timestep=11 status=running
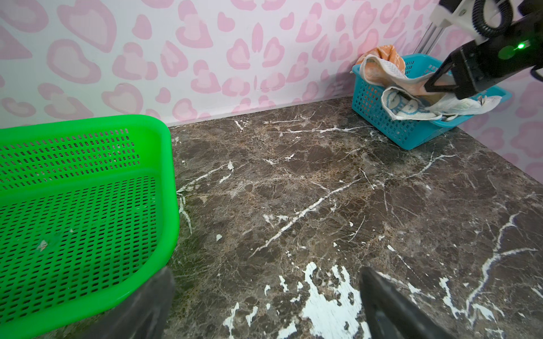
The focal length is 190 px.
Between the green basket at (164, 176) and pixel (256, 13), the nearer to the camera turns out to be the green basket at (164, 176).
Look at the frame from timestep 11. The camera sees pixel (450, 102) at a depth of 342 mm.
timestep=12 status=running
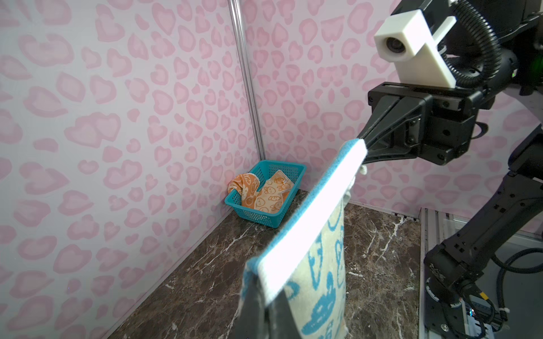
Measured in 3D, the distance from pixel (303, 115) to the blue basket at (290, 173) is 278 mm.
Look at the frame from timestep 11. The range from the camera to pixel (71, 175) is 324 mm.
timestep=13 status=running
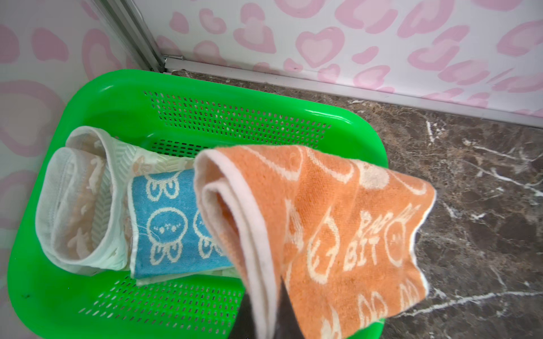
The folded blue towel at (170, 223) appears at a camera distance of 249 mm.
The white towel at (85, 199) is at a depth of 202 mm.
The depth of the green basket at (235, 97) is 230 mm.
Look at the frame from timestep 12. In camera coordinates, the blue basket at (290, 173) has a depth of 973 mm.
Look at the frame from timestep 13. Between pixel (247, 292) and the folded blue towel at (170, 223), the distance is 210 mm.
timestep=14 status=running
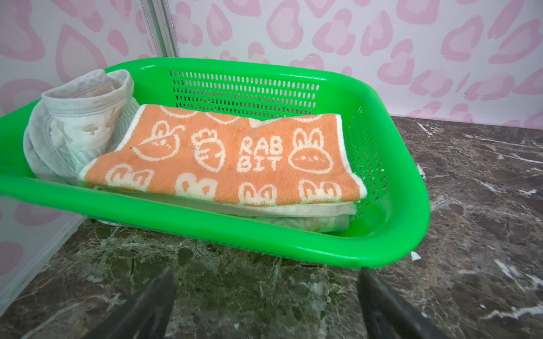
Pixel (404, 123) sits 377 mm from the camera.
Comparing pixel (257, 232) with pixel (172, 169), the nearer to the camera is pixel (257, 232).
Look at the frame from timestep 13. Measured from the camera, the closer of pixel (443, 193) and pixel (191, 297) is pixel (191, 297).
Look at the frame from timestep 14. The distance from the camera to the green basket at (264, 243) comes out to 105 mm.
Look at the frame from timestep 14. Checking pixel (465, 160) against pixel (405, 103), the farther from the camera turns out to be pixel (405, 103).
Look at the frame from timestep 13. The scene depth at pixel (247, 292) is 75 mm.
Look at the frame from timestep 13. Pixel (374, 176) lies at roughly 172 mm from the camera.
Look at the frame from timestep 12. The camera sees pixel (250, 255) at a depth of 693 mm.
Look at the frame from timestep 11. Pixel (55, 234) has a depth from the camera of 275 mm.
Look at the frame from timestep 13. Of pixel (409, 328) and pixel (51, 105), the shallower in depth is pixel (51, 105).
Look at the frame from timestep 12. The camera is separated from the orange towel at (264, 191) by 946 mm.
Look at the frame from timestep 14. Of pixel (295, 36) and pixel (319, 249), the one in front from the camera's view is pixel (319, 249).
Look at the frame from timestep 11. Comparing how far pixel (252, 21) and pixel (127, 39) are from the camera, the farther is pixel (252, 21).
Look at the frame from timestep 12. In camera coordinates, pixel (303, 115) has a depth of 839 mm.
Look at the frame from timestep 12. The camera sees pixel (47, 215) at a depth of 447 mm.
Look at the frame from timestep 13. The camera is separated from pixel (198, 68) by 356 mm.
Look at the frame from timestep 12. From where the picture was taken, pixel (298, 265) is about 90 mm away.
